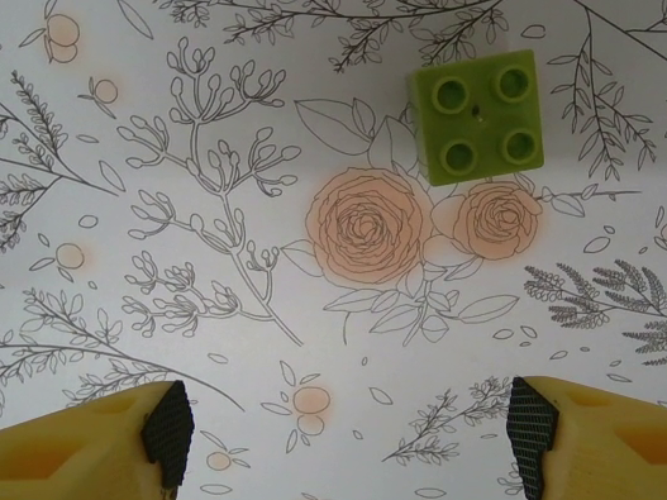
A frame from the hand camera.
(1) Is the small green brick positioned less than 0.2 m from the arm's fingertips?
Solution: yes
